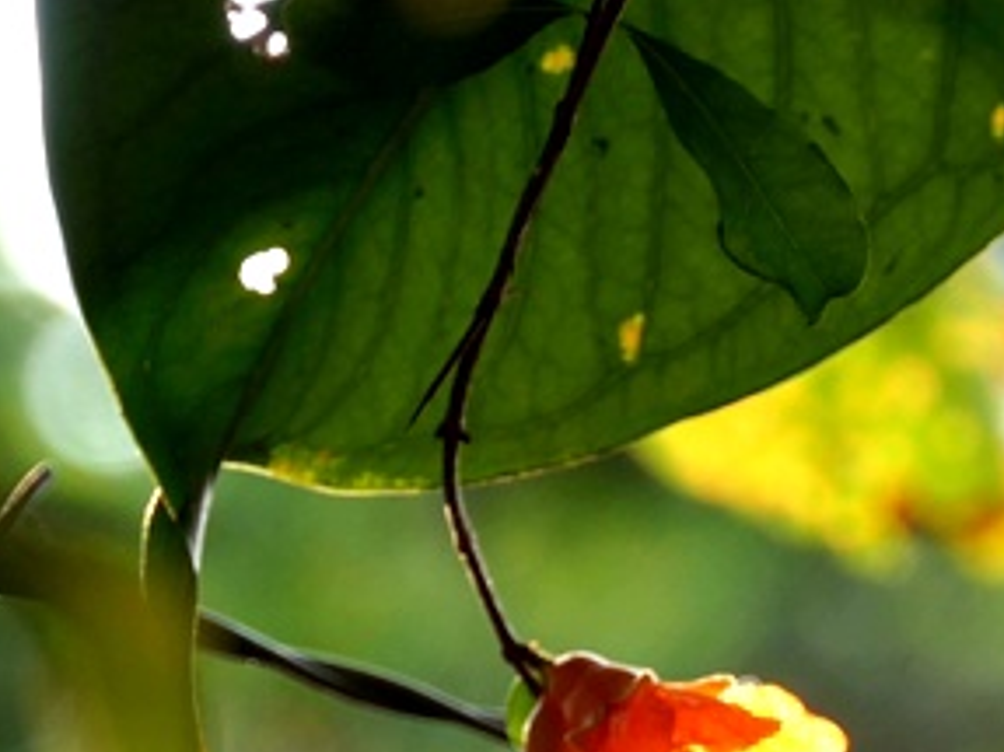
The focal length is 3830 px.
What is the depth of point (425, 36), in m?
0.334
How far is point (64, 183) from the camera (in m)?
0.327
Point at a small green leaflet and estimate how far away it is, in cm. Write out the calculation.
Pixel: (764, 180)
Edges: (634, 29), (848, 292)
Apparent size = √((848 − 634)² + (292 − 29)²) = 339 px
Actual size ≈ 3.1 cm
Depth = focal length × actual size / apparent size = 3830 × 3.1 / 339 = 35.0 cm
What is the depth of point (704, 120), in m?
0.350
